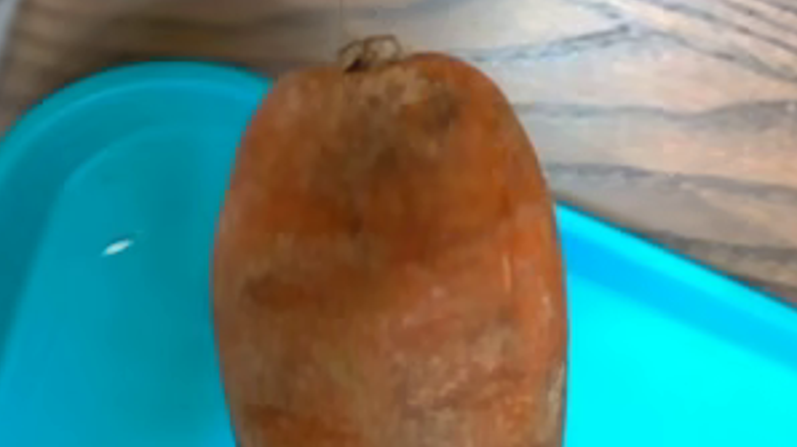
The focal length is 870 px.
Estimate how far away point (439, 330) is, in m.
0.066
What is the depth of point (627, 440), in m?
0.223
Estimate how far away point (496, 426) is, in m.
0.069
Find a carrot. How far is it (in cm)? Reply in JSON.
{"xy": [386, 269], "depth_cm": 6.5}
